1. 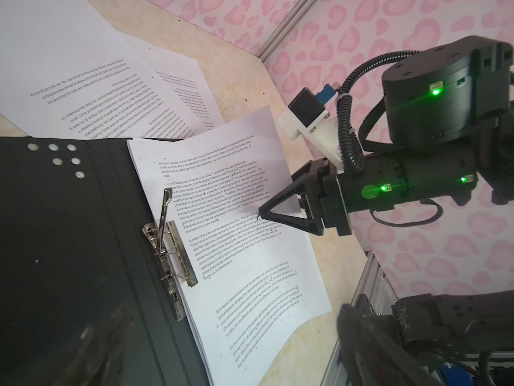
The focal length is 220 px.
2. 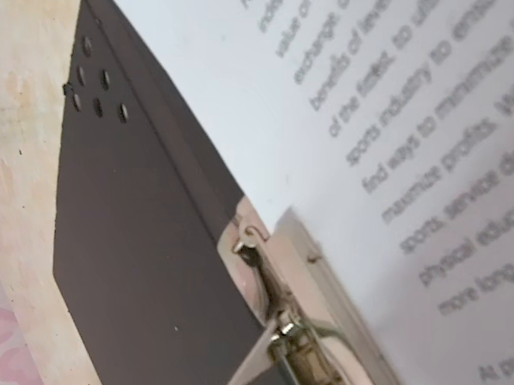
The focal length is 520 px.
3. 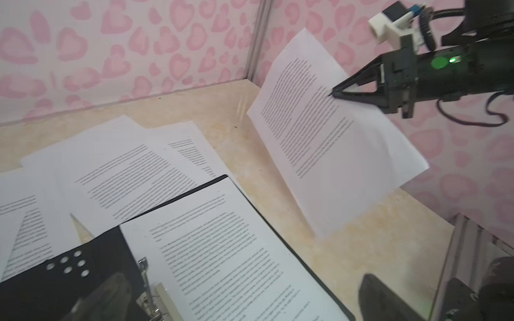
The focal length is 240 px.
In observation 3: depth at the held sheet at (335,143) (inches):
15.2
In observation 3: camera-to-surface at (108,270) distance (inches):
12.3
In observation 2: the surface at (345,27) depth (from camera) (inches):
3.7
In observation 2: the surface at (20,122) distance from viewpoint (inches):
13.3
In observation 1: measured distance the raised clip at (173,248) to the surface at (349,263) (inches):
19.2
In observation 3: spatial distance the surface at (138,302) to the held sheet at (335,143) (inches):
13.4
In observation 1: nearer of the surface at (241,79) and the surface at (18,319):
surface at (18,319)
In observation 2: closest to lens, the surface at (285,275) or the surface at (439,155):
surface at (439,155)
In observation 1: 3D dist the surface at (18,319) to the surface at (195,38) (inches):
21.6
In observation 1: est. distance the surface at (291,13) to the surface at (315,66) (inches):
6.7
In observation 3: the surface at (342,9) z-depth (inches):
25.7
